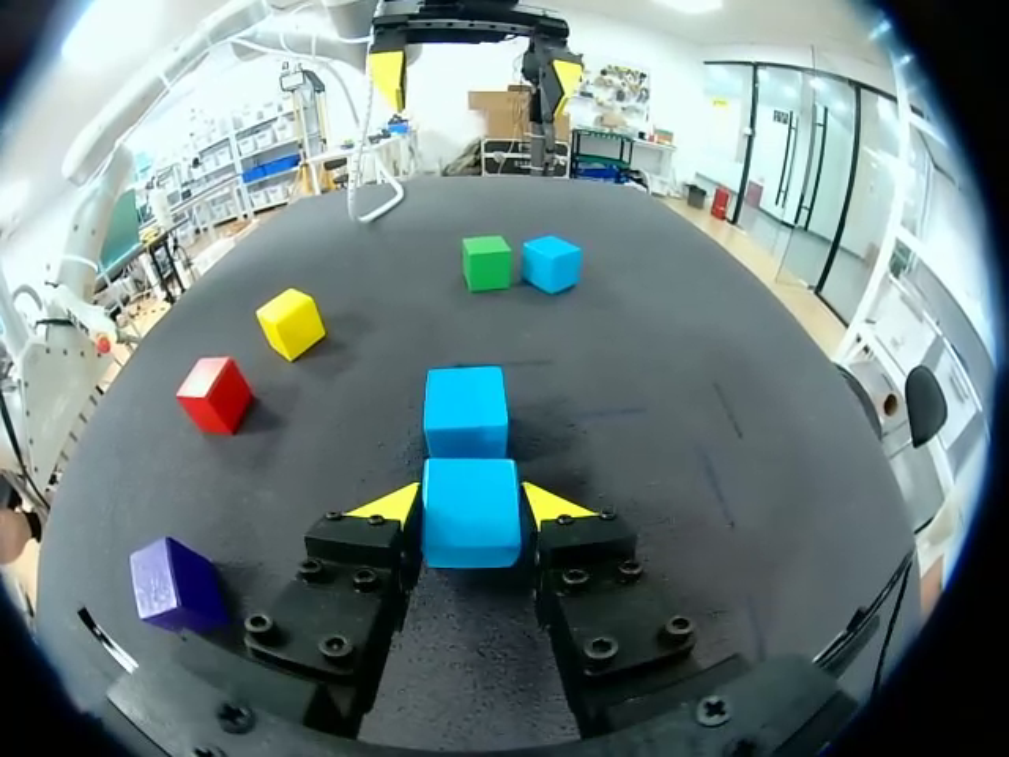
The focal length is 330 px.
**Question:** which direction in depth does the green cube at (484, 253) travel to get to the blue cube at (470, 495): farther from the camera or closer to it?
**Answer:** closer

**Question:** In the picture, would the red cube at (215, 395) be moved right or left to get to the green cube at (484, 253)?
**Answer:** right

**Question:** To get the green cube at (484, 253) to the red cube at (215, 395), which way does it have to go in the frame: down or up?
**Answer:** down

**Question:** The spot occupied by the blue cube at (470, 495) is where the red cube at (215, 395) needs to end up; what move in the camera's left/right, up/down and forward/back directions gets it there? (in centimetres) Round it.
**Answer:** right by 13, down by 2, back by 4

